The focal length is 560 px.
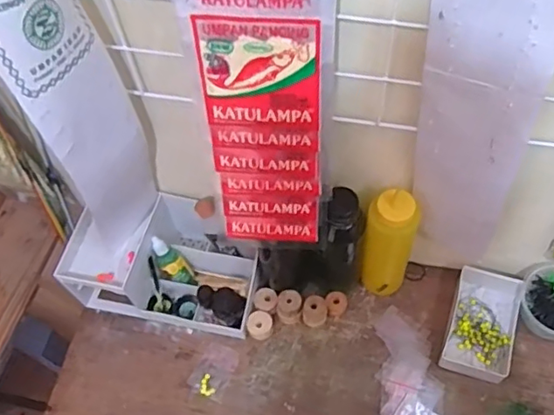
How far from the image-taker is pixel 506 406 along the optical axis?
65.6 cm

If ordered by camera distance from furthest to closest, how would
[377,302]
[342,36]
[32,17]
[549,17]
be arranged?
[377,302] > [342,36] > [32,17] > [549,17]

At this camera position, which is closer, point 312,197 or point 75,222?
point 312,197

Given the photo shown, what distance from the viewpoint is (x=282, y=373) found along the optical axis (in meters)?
0.705

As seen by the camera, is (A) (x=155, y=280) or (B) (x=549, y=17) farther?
(A) (x=155, y=280)

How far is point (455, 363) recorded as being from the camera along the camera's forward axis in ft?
2.245

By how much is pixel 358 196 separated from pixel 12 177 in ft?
1.340

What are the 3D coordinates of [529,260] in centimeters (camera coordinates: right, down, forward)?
(33.4, 7.1, 70.9)

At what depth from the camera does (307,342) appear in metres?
0.726

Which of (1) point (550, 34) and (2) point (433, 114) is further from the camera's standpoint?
(2) point (433, 114)

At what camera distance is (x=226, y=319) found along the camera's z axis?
70.5 cm

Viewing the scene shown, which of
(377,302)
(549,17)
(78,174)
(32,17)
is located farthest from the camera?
(377,302)

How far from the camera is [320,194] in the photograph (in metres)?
0.579

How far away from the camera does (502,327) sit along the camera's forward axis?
707mm

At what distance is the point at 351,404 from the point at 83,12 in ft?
1.666

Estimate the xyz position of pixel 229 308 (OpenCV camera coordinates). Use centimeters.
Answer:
(-5.8, 12.9, 69.8)

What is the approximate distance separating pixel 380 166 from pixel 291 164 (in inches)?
4.43

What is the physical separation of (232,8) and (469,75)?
0.192m

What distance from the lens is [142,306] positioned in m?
0.733

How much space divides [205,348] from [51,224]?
25.2cm

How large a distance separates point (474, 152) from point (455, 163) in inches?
1.22

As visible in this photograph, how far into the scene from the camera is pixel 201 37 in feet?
1.522

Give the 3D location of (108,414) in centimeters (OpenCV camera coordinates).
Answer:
(-20.8, 26.1, 69.4)
